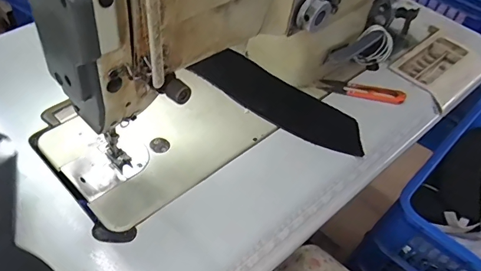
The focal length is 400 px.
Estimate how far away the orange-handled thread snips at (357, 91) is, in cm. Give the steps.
Endpoints: (320, 84), (405, 99)
True size ≈ 12.4 cm
Size in the image = √((405 - 320)² + (99 - 84)²) = 86 px
Depth = focal length · true size / size in the image = 400 · 12.4 / 86 = 57.7 cm
